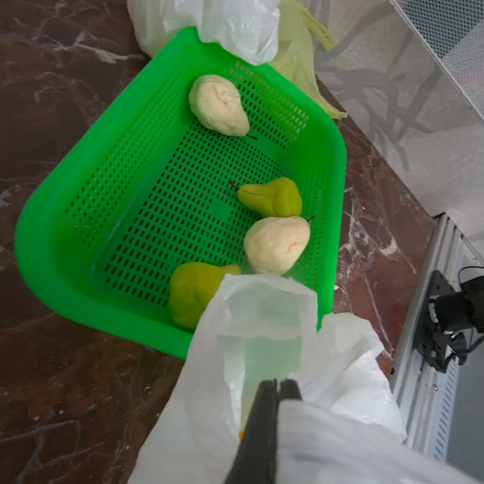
The green basket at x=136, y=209 is how far from the camera? Tell me briefly.
Roughly 12.4 inches.
Tell me the sideways offset of the green basket relative to the end effector. Tell me briefly.
From here, 6.5 inches left.
